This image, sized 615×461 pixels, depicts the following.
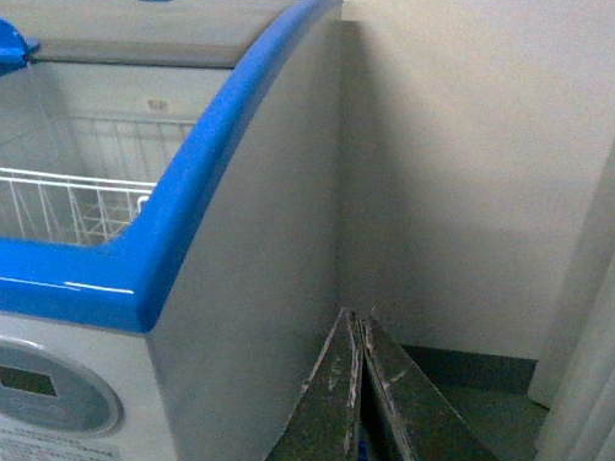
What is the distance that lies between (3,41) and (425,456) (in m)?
0.461

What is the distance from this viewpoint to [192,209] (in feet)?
0.783

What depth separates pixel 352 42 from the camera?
2.125ft

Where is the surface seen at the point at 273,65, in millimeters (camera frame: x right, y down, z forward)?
(-26, -123, 361)

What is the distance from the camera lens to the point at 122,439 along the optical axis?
256 mm

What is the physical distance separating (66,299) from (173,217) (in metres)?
0.057

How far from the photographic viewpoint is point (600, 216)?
70.2cm

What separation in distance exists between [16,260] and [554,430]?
2.582 feet

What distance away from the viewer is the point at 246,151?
1.023 ft

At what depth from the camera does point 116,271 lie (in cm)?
20.7

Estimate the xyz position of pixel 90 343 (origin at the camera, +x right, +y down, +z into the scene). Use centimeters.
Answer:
(-9.6, 5.0, 21.8)

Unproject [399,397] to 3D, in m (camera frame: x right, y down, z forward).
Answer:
(0.014, 0.025, 0.073)

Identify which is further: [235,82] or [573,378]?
[573,378]

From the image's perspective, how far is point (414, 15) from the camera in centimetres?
61.2

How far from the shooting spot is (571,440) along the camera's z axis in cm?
71.1

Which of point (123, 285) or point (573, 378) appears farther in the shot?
point (573, 378)

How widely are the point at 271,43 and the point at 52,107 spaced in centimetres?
51.2

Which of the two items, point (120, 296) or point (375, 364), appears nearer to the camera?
point (375, 364)

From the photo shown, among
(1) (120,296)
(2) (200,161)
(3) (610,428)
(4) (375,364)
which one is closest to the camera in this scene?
(4) (375,364)

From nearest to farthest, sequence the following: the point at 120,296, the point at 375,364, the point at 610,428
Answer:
1. the point at 375,364
2. the point at 120,296
3. the point at 610,428

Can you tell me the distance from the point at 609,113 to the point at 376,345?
0.693 meters

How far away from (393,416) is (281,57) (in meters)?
0.352

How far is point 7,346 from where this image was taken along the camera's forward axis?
233 millimetres
